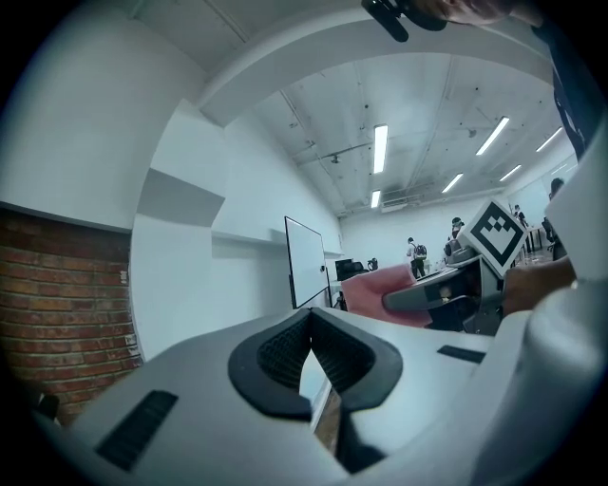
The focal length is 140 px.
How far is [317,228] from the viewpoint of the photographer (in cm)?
289.8

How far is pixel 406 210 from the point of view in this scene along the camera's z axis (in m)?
4.804

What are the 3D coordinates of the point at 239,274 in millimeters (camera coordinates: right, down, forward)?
(-536, 284, 1093)

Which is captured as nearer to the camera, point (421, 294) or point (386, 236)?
point (421, 294)

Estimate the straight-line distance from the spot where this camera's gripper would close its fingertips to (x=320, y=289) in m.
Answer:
1.945

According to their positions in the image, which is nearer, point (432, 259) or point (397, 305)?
point (397, 305)

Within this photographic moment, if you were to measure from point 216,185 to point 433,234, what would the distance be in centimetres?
649.0

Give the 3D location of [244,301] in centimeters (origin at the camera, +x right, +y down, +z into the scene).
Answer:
(-50.2, 50.7, 107.5)

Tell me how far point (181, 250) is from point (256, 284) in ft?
2.570

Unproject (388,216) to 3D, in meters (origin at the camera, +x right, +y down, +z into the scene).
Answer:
(3.169, -0.899, 4.990)

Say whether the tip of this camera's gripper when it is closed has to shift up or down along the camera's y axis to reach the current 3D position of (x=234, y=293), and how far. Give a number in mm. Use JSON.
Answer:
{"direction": "down", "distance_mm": 361}

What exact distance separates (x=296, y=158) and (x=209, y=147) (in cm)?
204.2

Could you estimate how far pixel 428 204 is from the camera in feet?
14.855

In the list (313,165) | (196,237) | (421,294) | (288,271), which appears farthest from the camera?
(313,165)

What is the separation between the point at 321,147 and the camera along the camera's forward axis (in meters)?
2.280

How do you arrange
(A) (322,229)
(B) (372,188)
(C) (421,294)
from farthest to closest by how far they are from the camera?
(B) (372,188) > (A) (322,229) > (C) (421,294)

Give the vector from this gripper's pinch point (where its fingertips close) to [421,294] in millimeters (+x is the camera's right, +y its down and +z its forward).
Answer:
(123, 8, 19)

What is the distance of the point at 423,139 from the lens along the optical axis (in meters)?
2.231

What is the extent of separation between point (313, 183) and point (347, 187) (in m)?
1.208

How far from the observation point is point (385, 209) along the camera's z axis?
4.930 meters

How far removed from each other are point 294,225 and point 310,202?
55.40 inches

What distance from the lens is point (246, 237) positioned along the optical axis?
1.064 meters

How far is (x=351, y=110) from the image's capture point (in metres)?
1.590

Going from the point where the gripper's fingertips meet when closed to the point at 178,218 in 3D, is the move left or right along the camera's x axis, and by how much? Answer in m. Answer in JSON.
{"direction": "left", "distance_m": 0.627}

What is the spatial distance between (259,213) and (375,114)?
7.466ft

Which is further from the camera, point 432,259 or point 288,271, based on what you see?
point 432,259

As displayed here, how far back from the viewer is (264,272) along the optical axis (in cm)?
138.7
